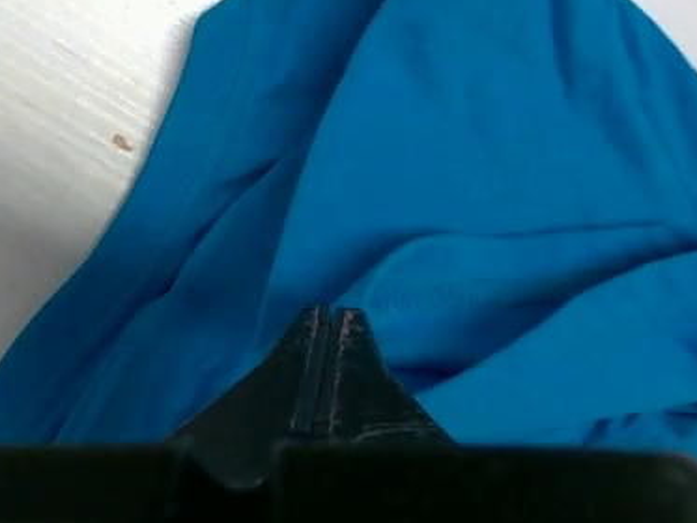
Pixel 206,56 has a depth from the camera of 214 mm.
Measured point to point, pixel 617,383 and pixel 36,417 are 190 mm apart.
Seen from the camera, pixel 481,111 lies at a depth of 236 mm.
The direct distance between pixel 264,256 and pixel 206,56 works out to 61 mm.
